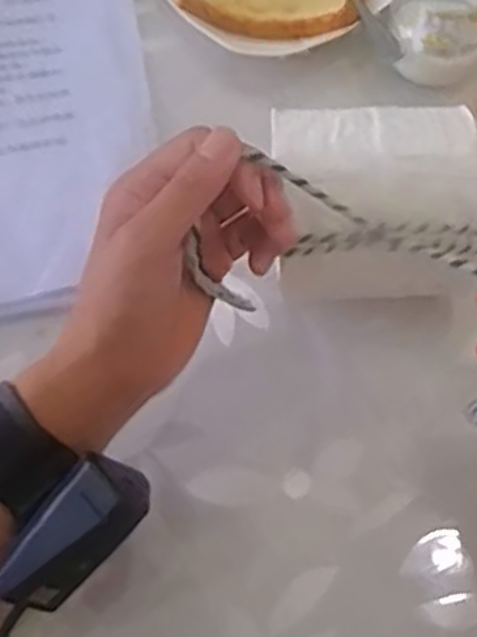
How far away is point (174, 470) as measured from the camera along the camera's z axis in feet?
1.369

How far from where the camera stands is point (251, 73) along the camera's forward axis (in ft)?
1.786

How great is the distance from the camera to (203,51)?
55.2cm

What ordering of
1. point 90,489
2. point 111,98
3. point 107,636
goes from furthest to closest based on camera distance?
point 111,98
point 107,636
point 90,489

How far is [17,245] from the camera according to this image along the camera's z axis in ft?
1.571

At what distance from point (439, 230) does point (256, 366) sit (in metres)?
0.126

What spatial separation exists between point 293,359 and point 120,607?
0.151 meters

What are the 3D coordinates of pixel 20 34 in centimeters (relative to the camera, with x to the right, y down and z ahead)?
(-14.9, -19.4, 56.7)

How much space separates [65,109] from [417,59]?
0.228m

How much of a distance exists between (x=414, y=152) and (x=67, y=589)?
25.1 cm

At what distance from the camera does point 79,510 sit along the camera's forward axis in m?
0.337

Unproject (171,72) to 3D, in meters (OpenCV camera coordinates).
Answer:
(-0.045, -0.166, 0.554)

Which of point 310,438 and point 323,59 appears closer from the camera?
point 310,438

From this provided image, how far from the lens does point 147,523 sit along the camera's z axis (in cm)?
40.8

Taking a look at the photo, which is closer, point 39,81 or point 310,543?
point 310,543

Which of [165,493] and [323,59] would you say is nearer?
[165,493]

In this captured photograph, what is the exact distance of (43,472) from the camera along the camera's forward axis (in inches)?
13.96

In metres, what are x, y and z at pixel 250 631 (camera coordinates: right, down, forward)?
(0.006, 0.144, 0.383)

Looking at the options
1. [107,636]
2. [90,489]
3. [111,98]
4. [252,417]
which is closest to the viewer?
[90,489]

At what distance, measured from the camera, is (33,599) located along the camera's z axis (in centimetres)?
34.9

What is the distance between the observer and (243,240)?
0.403 metres
